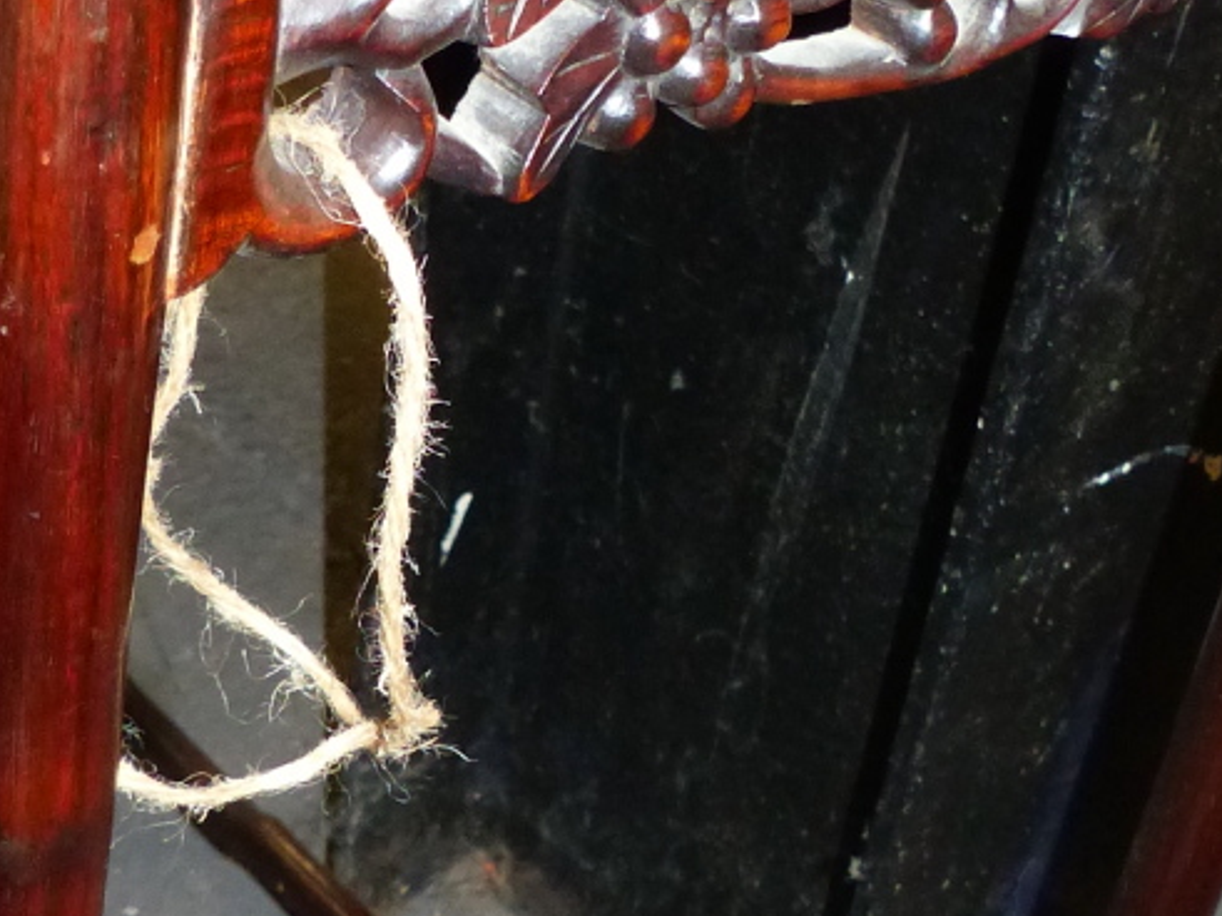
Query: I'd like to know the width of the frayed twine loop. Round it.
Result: 0.05 meters
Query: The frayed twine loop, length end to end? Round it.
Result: 0.14 meters
